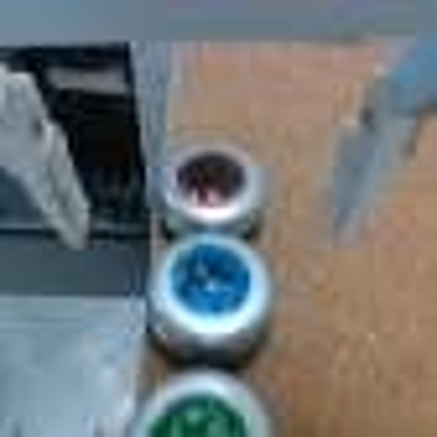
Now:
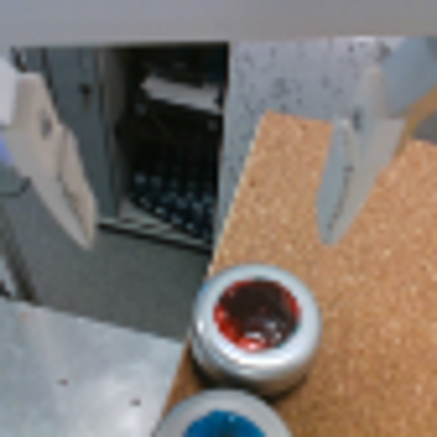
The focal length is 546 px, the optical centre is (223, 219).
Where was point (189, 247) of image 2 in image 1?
[127, 235]
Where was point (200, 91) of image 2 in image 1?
[104, 74]
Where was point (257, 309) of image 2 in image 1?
[211, 177]
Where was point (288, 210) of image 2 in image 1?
[219, 114]
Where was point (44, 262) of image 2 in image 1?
out of view
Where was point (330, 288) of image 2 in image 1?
[268, 166]
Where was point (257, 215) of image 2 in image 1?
[192, 122]
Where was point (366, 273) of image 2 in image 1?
[296, 149]
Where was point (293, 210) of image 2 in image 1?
[223, 113]
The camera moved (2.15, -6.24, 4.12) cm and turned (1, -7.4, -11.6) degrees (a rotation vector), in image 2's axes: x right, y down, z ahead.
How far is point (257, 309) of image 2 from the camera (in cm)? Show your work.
Match in image 1: (211, 177)
Lens distortion: small
Without the rotation = (211, 177) rotated by (-1, 7.4, 11.6) degrees = (289, 192)
Parallax in y = 192 - 309 = -117 px
Pixels from centre = 192 - 219 = -27 px
Depth = (focal length * move down - pixels from centre * move ahead) / parallax = (546 * (-6.24) - (-27) * 4.12) / (-117) = (-3407.04 - (-111.24)) / (-117) = -3295.8 / (-117) = 28.2 cm
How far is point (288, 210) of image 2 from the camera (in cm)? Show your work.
Match in image 1: (219, 114)
Lens distortion: small
Without the rotation = (219, 114) rotated by (-1, 7.4, 11.6) degrees = (310, 131)
Parallax in y = 131 - 210 = -79 px
Pixels from centre = 131 - 219 = -88 px
Depth = (focal length * move down - pixels from centre * move ahead) / parallax = (546 * (-6.24) - (-88) * 4.12) / (-79) = (-3407.04 - (-362.56)) / (-79) = -3044.48 / (-79) = 38.5 cm
